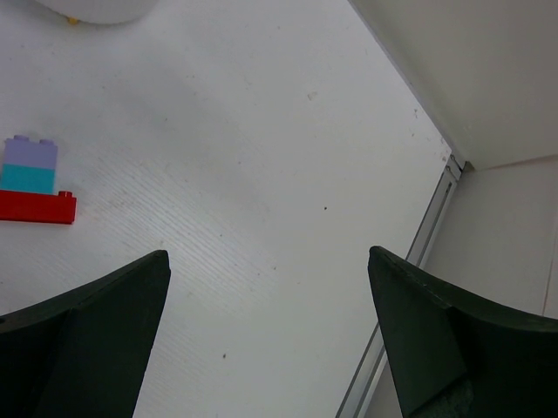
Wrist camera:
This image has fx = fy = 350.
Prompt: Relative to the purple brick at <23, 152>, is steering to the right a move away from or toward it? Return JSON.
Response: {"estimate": "away from"}

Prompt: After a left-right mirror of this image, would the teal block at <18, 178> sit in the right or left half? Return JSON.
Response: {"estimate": "right"}

